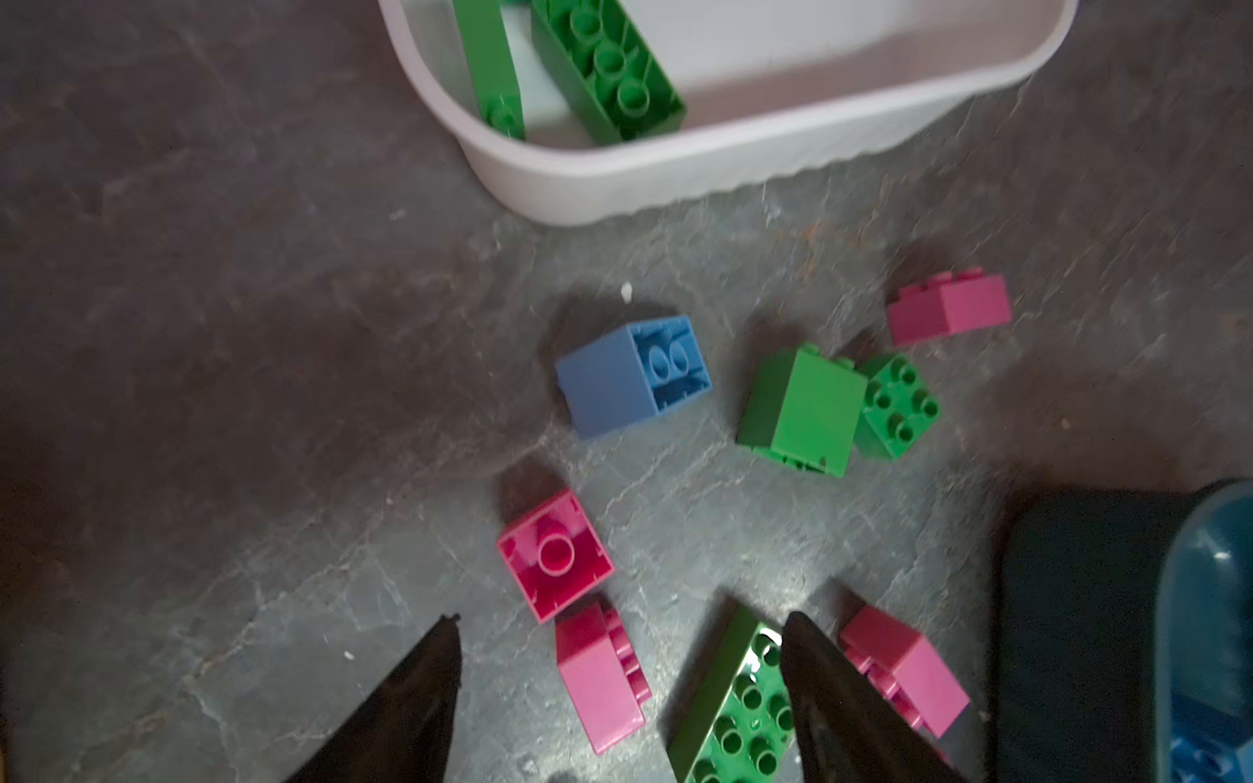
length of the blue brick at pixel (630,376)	0.061 m
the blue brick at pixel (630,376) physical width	0.032 m
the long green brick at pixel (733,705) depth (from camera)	0.168 m
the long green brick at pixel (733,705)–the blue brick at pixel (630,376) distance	0.124 m
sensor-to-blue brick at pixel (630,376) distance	0.154 m
